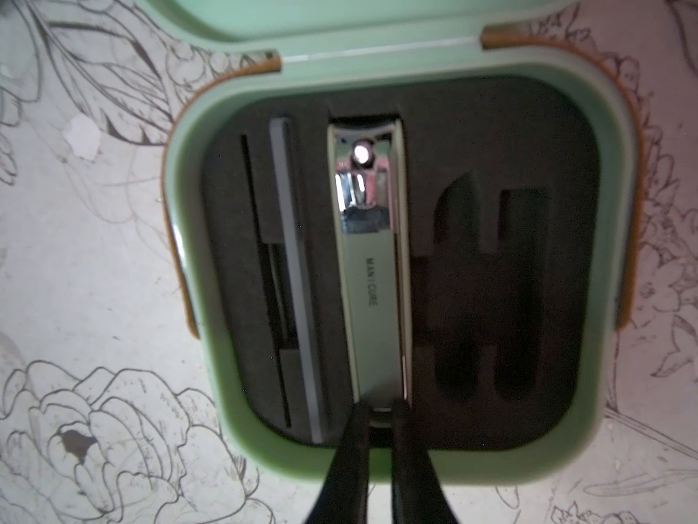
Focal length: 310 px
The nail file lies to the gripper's left.
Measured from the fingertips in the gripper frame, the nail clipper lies 0.003 m to the left, 0.045 m up and 0.008 m forward.
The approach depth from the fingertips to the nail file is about 0.009 m.
